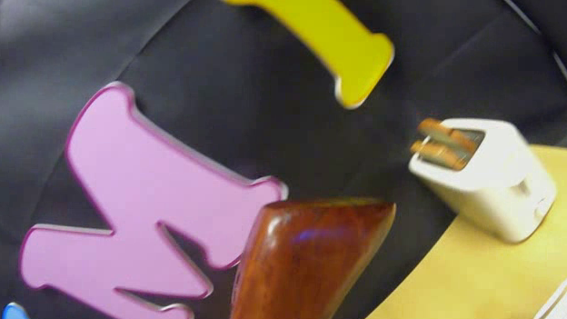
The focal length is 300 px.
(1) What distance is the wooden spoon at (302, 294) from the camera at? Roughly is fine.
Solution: About 58 millimetres
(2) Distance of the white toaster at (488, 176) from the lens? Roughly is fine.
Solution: About 305 millimetres
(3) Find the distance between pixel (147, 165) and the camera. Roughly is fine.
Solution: About 332 millimetres
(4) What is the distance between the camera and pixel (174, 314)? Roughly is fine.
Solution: About 357 millimetres
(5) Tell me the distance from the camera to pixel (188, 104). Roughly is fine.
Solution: About 344 millimetres
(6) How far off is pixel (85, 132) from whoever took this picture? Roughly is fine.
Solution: About 311 millimetres
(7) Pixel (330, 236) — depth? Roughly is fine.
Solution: About 60 millimetres
